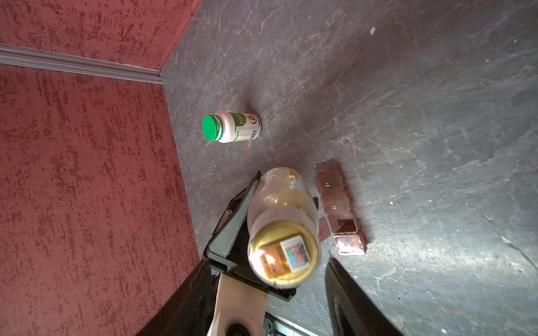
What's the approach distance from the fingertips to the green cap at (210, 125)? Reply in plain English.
To be level with the green cap at (210, 125), the gripper must still advance 24 cm.
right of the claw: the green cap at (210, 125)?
no
